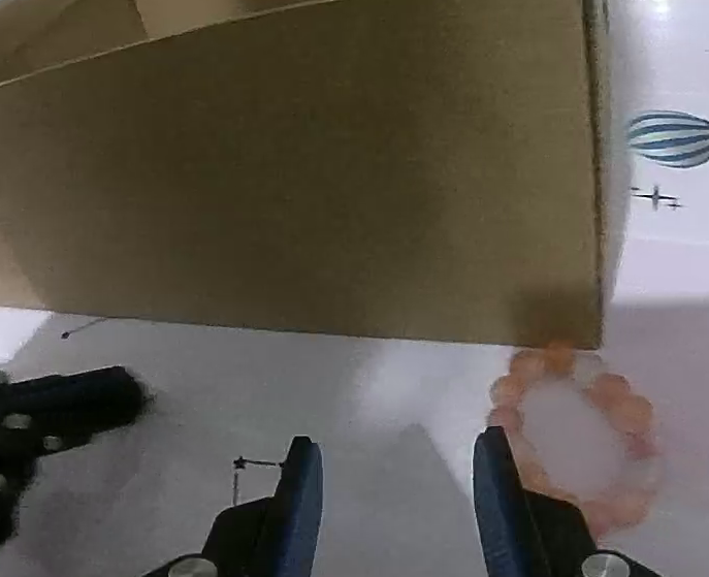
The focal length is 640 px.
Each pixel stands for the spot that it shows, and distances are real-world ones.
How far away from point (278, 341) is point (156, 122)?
91 mm

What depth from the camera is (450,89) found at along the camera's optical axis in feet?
0.408

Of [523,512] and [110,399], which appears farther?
[110,399]

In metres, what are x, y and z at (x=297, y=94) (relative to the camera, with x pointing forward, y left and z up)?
(0.135, 0.013, 0.043)

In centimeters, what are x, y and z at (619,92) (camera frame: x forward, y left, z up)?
(26.3, -12.0, 9.0)

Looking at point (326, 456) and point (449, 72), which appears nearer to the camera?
point (449, 72)

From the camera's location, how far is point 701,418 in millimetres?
150

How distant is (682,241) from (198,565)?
183 mm

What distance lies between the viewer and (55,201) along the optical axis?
0.643 feet

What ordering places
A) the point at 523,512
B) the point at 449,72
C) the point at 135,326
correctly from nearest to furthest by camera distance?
the point at 523,512, the point at 449,72, the point at 135,326

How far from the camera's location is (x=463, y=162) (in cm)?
13.8

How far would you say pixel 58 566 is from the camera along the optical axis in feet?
0.579

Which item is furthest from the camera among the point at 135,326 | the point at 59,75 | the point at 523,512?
the point at 135,326

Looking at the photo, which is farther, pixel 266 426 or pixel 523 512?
pixel 266 426

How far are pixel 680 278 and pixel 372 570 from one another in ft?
0.425

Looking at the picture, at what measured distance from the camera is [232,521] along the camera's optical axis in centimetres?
9.5

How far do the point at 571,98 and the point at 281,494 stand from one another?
9.2cm

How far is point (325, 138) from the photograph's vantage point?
0.472 feet

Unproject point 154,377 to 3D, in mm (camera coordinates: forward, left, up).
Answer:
(222, 73, -32)

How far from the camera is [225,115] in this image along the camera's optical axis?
146 millimetres

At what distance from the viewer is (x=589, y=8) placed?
103 millimetres

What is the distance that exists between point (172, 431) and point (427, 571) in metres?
0.099

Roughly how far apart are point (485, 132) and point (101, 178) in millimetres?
114
